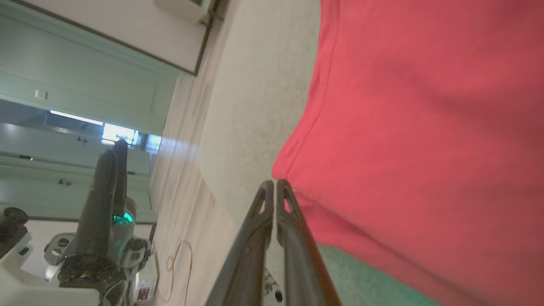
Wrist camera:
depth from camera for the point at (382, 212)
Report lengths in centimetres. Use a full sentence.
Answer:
From where the picture was taken, the point at (382, 212) is about 9.2 cm away.
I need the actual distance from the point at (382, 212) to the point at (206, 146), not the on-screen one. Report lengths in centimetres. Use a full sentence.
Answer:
Between the point at (382, 212) and the point at (206, 146), the distance is 37.6 cm.
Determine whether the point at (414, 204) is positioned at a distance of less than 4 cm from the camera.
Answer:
no
